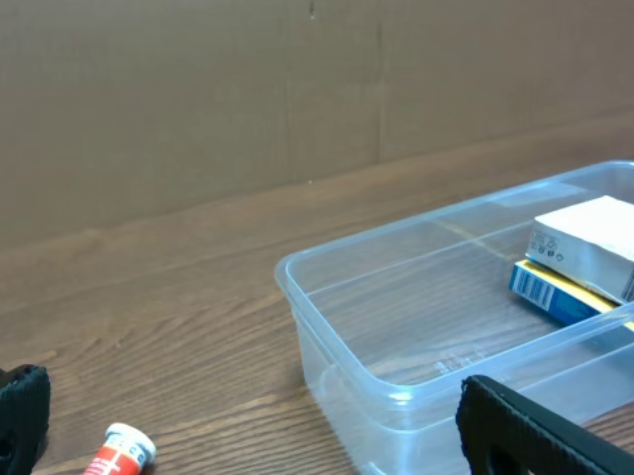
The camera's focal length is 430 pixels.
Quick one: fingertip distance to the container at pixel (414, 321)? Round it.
~30 cm
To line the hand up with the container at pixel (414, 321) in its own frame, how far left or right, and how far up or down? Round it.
right by 13 cm, then down by 15 cm
